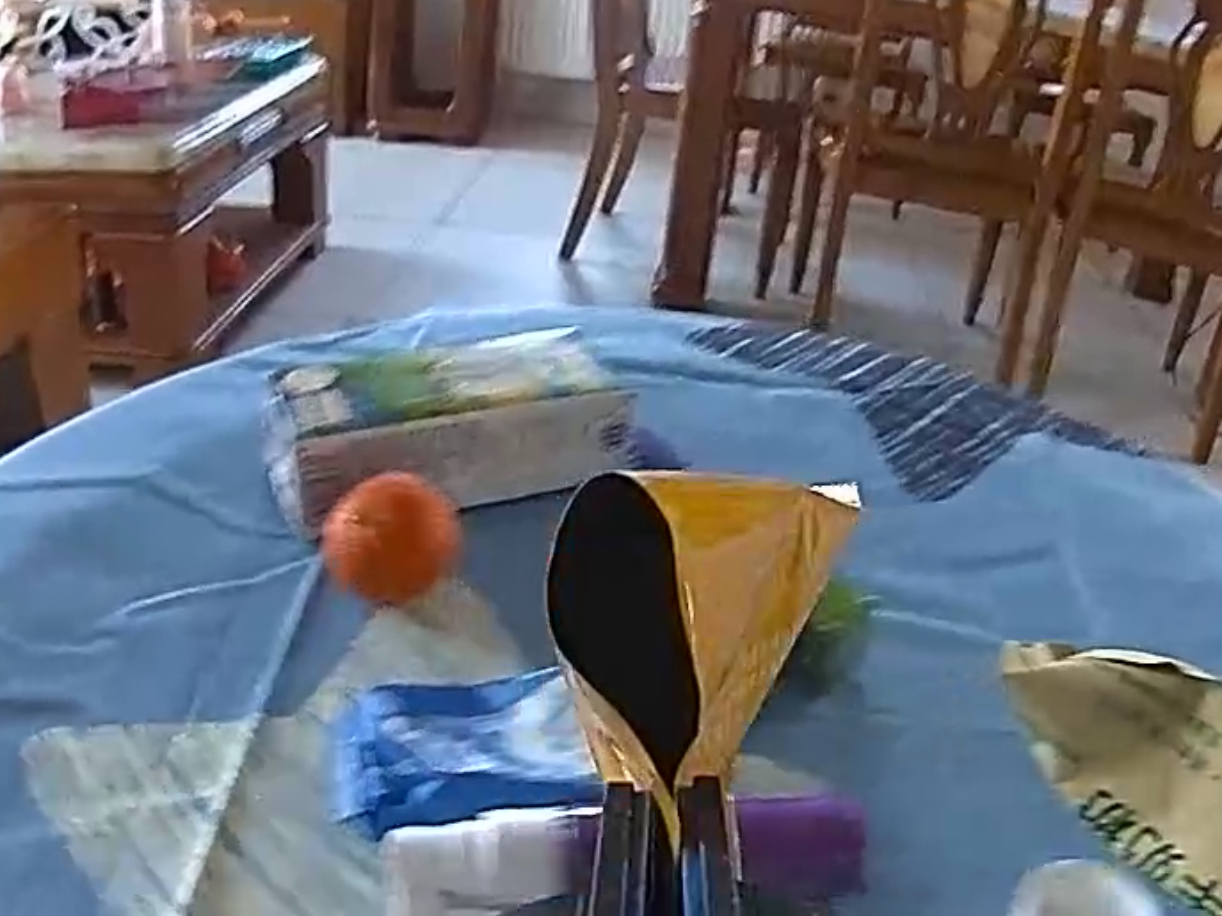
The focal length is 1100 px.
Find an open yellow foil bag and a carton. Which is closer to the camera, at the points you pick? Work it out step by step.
Open yellow foil bag: at (744, 605), depth: about 13.8 cm
Carton: at (450, 427), depth: about 35.1 cm
Compare the depths: 13.8 < 35.1
Closer: open yellow foil bag
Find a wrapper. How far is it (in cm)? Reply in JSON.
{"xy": [1189, 801], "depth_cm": 23.9}
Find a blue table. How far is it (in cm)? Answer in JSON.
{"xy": [15, 641], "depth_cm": 28.8}
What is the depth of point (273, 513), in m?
0.359
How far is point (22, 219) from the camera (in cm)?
100.9
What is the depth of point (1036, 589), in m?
0.369
